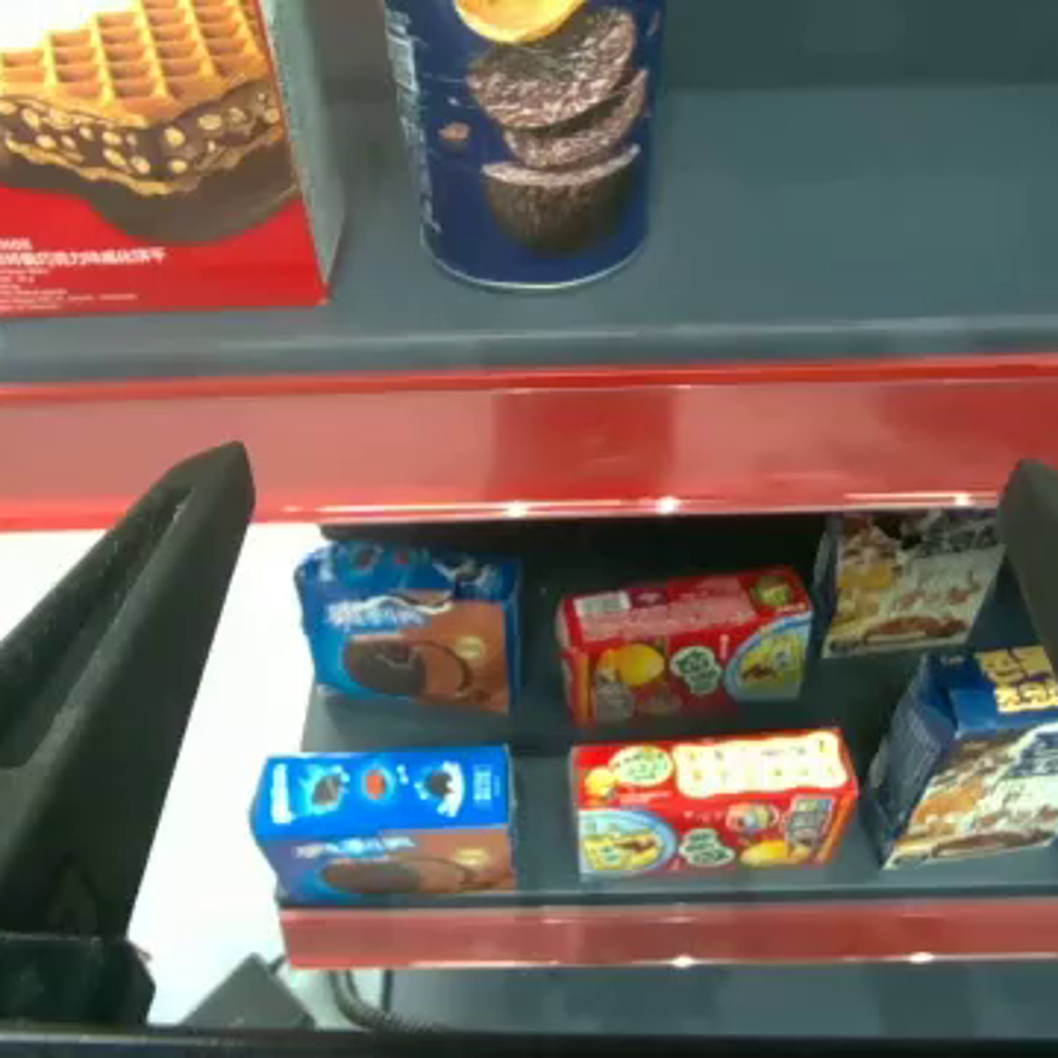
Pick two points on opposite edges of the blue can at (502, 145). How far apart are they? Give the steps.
True size ≈ 5.9 cm
Edge pixels: (409, 145), (650, 145)
Size in pixels = 650 - 409 = 241 px
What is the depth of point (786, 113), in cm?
31.9
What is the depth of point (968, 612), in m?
0.61
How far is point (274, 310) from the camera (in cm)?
25.4
